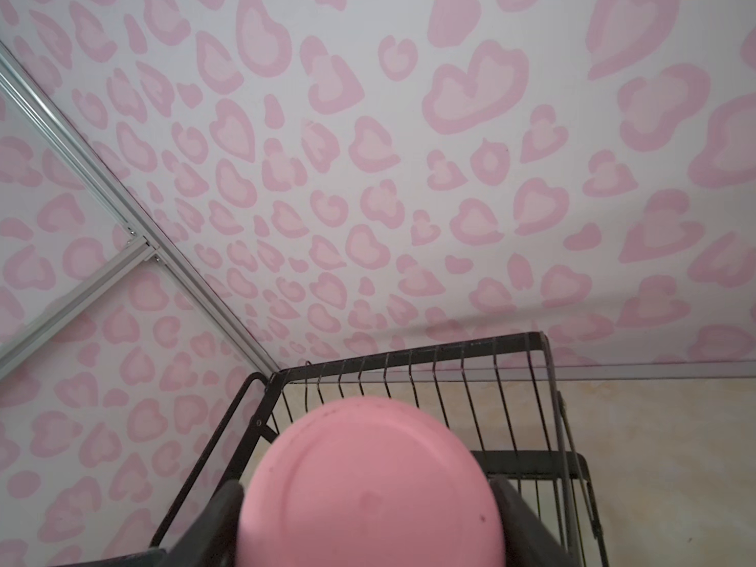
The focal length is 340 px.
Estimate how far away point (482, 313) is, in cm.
50.8
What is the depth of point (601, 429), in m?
0.413
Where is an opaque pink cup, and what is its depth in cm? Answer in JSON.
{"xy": [369, 526], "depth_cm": 7.7}
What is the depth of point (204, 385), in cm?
72.7
